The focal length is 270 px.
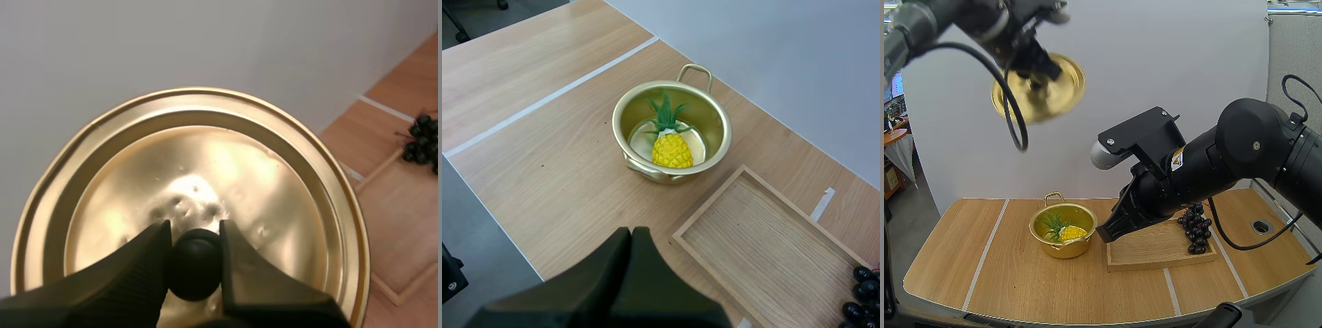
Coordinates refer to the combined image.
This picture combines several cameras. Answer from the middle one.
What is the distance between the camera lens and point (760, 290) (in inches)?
12.85

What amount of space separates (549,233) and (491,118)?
222 mm

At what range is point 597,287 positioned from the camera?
0.064m

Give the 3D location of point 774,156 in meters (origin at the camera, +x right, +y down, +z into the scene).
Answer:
(0.188, -0.017, 0.447)

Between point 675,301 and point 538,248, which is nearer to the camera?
point 675,301

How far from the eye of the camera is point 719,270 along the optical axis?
0.334 m

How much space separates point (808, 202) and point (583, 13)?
0.596m

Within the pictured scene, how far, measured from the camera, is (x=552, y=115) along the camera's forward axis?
438 mm

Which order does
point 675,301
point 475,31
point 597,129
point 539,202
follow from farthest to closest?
point 475,31 → point 597,129 → point 539,202 → point 675,301

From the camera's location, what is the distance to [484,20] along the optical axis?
1.576 m

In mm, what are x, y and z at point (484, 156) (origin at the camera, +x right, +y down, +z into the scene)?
(-261, -13, 386)

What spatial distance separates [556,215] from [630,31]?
42.9 centimetres

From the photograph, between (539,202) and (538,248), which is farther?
(539,202)

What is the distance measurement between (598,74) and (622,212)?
279mm

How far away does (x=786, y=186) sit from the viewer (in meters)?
0.418

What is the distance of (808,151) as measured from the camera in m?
0.460

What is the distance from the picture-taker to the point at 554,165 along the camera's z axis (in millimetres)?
392
